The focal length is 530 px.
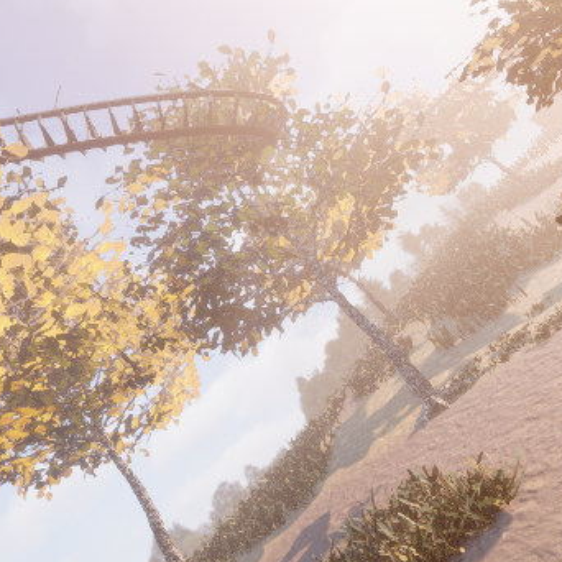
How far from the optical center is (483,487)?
12297 millimetres

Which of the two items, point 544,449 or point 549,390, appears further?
point 549,390

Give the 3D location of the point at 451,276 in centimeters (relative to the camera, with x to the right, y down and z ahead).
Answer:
(1156, -38, 3741)

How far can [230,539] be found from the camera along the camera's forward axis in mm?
27007

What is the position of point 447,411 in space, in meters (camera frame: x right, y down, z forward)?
(6.34, 4.99, 21.14)

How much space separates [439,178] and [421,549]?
34.9m

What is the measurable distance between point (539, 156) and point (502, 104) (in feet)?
48.2

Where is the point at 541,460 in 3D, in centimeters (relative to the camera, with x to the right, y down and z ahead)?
(565, 391, 1223)

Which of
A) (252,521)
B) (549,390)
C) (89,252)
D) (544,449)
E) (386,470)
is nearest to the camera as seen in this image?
(544,449)

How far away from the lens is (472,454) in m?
15.7

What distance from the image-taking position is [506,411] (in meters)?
16.6

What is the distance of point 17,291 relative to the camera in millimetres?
27209

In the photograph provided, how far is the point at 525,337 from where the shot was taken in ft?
70.9

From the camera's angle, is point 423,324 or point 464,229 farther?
point 464,229

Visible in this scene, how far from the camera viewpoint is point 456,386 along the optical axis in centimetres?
2198

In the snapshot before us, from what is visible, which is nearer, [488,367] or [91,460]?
[488,367]

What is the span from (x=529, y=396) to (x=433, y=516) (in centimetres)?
657

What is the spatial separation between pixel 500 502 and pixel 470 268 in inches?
1073

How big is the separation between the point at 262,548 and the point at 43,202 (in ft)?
59.6

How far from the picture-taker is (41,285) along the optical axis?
83.3ft

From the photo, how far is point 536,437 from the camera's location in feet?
44.0

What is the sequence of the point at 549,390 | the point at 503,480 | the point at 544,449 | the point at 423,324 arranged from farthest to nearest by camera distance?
the point at 423,324 > the point at 549,390 > the point at 544,449 > the point at 503,480

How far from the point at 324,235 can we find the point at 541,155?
78.7ft
